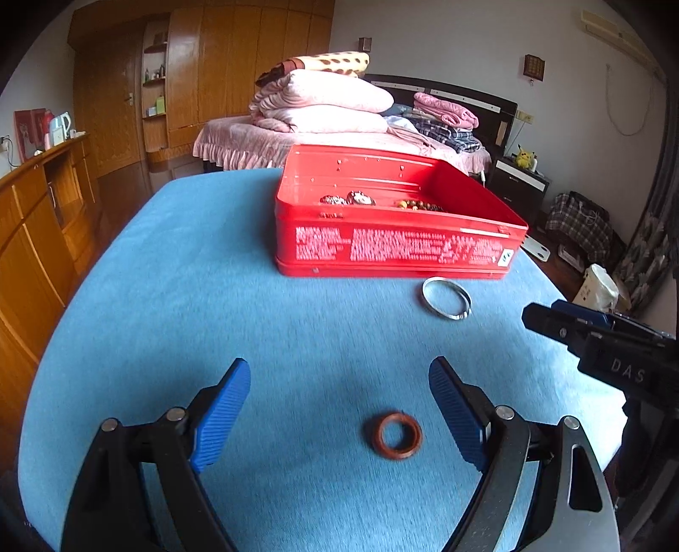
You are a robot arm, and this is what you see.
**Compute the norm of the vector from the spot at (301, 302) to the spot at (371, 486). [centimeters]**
About 13.9 centimeters.

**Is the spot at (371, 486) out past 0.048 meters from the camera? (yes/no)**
Yes.

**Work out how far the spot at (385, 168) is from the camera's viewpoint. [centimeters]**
About 38.8 centimeters.

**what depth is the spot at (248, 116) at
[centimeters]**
About 160.9 centimeters.

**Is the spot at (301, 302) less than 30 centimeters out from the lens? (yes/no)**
Yes.

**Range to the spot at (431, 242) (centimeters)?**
About 21.2 centimeters.

